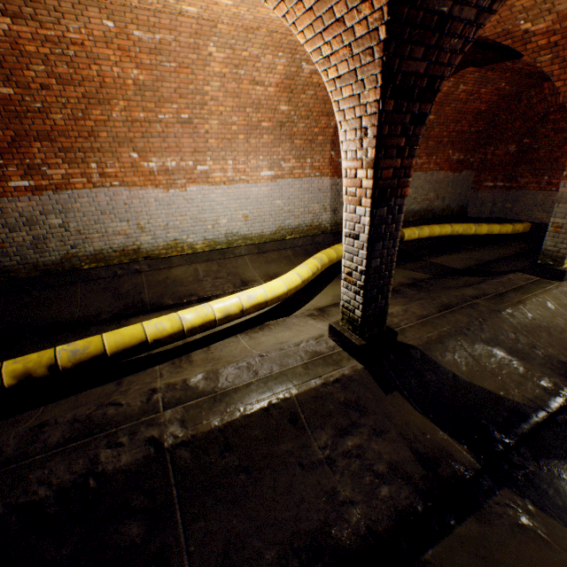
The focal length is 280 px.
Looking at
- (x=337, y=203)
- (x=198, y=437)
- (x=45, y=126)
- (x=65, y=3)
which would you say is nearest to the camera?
(x=198, y=437)

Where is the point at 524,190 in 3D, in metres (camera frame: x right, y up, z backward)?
(8.70, 3.35, -10.25)

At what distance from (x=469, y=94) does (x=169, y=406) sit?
1087cm

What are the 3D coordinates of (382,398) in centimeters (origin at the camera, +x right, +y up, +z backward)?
(110, -127, -315)

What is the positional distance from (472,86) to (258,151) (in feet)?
21.1

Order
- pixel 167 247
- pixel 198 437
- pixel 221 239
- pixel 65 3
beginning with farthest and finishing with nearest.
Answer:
pixel 221 239
pixel 167 247
pixel 65 3
pixel 198 437

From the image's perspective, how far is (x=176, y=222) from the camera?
22.2 feet

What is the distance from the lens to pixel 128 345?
369 cm

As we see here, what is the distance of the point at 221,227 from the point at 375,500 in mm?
6355

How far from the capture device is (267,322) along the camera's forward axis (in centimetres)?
532

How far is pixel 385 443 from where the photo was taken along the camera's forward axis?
9.08ft

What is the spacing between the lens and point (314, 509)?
89.6 inches

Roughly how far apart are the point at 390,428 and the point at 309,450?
2.92 feet

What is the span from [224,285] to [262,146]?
11.6 feet

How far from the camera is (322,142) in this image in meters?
7.61

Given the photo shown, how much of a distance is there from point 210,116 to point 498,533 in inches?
295

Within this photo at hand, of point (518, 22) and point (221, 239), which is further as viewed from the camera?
point (221, 239)

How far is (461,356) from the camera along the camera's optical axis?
3.76 meters

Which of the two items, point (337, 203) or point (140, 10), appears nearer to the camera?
point (140, 10)

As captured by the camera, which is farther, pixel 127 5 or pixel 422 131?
pixel 127 5

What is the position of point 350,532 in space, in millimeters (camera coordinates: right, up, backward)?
(506, -1882, -2146)

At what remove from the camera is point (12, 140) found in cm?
498

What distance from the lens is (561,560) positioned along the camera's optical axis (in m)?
2.07
